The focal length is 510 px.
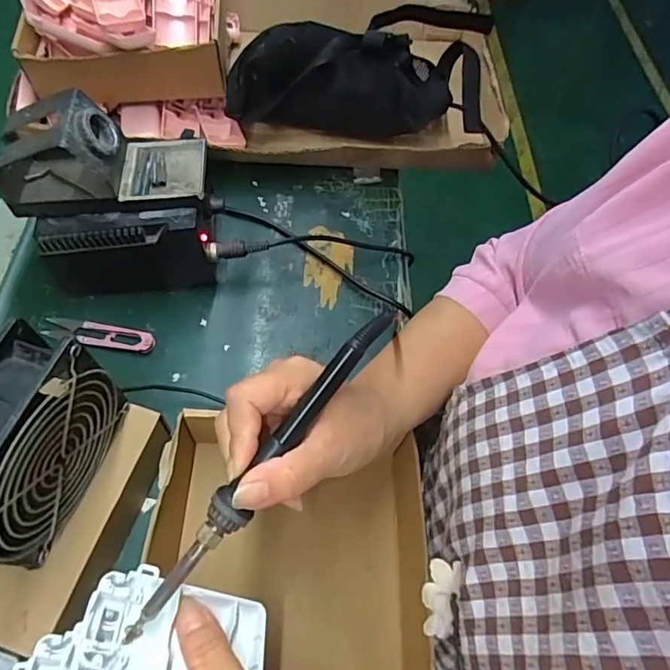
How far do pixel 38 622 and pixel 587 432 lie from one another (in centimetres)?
33.7

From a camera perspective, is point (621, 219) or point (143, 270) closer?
point (621, 219)

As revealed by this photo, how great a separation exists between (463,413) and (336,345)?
183 mm

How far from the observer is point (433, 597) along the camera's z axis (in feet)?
0.924

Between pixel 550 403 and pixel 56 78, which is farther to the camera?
pixel 56 78

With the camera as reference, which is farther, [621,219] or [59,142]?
[59,142]

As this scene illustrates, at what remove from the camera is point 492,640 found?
0.265m

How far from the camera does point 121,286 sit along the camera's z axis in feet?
1.609

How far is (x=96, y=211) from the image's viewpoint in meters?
0.428

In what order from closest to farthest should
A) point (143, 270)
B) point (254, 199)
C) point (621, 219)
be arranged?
point (621, 219), point (143, 270), point (254, 199)

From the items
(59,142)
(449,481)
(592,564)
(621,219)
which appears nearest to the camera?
(592,564)

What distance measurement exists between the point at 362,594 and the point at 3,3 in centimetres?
95.6

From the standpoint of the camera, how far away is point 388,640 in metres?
0.382

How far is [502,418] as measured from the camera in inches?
11.54

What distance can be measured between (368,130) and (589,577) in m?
0.527

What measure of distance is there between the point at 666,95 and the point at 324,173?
7.423ft

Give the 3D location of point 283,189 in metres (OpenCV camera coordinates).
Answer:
(-0.059, -0.166, 0.572)

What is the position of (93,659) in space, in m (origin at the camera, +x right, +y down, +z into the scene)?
(-0.113, 0.150, 0.245)

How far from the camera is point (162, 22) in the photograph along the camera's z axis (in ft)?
1.719

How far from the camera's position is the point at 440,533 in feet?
1.142

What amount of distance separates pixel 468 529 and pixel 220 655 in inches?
5.67

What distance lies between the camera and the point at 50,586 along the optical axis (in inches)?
13.05

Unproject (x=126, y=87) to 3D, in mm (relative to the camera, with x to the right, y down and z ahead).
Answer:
(-233, -276, 547)
